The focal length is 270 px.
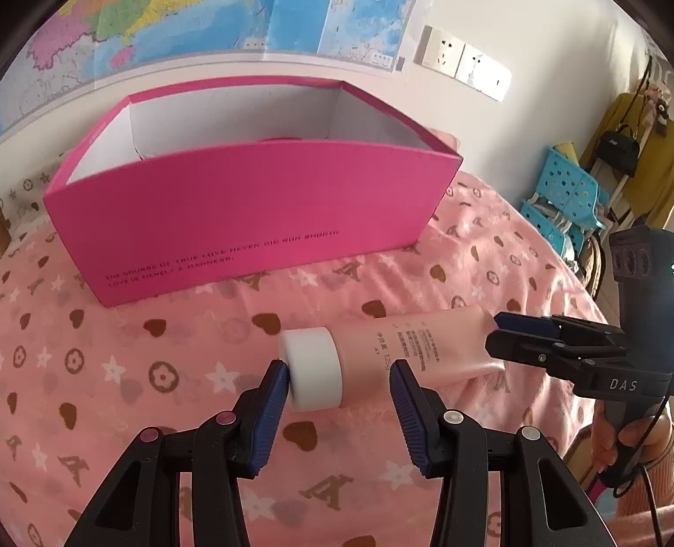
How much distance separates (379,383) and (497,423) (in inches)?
4.32

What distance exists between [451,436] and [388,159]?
0.518 feet

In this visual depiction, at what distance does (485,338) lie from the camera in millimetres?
155

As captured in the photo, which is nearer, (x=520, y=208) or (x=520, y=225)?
(x=520, y=225)

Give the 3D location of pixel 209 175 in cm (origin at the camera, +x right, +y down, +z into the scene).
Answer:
(-6.6, -5.2, 12.2)

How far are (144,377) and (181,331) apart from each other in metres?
0.040

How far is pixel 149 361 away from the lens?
0.132 m

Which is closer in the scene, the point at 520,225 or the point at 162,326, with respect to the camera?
the point at 162,326

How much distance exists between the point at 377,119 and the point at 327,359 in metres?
0.269

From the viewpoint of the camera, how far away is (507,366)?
0.595 ft

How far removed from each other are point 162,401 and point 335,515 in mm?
116

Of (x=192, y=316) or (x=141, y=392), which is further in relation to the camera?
(x=192, y=316)

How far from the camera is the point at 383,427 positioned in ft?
0.451

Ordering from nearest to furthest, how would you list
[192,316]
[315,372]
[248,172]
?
1. [315,372]
2. [248,172]
3. [192,316]

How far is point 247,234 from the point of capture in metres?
0.167

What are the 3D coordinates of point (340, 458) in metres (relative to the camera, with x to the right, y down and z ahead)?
(0.002, 0.099, 0.121)

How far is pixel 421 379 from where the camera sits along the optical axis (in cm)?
13.2

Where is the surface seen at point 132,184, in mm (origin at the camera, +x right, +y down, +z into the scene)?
(-102, -48, 102)

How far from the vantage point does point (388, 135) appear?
0.260m

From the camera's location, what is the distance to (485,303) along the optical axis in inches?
8.94

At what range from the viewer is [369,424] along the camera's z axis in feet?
0.452

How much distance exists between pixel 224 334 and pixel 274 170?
105 millimetres

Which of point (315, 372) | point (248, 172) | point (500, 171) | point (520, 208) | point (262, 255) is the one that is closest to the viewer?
point (315, 372)
